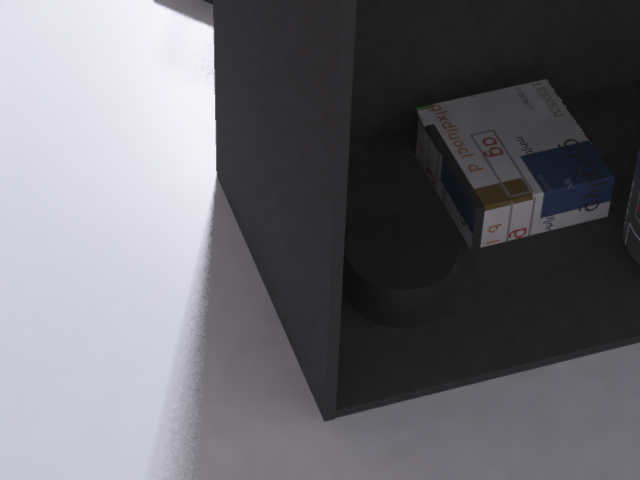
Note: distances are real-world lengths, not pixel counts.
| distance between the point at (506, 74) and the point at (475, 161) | 7 cm |
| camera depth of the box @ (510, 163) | 86 cm |
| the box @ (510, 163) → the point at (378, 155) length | 8 cm |
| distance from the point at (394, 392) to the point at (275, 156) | 12 cm |
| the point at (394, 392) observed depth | 80 cm |
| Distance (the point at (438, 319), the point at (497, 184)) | 7 cm |
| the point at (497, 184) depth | 85 cm |
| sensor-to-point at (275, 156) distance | 77 cm |
